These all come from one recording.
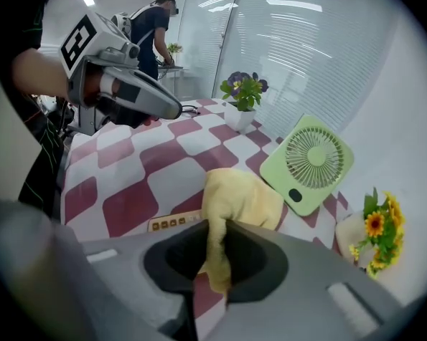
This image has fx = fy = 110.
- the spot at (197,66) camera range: 93cm
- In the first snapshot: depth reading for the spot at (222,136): 27cm
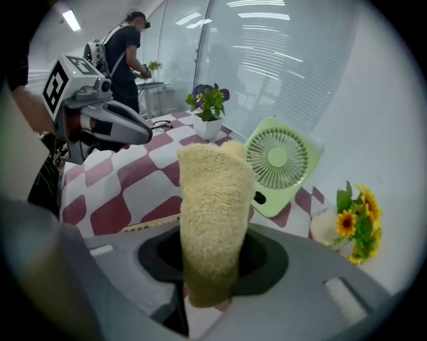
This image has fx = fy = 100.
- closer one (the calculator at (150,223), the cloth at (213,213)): The cloth
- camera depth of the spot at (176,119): 37cm
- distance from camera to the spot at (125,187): 16cm
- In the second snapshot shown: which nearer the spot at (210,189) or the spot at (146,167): The spot at (210,189)
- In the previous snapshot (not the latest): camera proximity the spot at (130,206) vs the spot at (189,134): The spot at (130,206)
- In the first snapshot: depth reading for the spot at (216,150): 23cm
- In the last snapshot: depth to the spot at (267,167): 17cm
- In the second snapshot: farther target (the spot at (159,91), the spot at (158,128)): The spot at (159,91)
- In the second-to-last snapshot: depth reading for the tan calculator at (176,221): 12cm
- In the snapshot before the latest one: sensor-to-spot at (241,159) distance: 23cm
